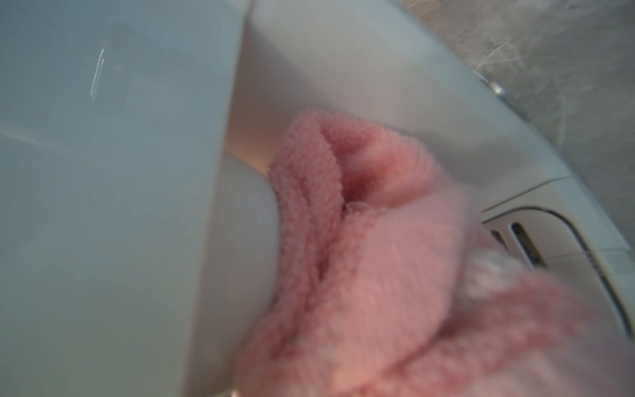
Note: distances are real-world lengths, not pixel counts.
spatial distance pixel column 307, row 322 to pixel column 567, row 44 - 188mm
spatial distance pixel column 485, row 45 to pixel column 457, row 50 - 21mm
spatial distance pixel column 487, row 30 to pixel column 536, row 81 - 58mm
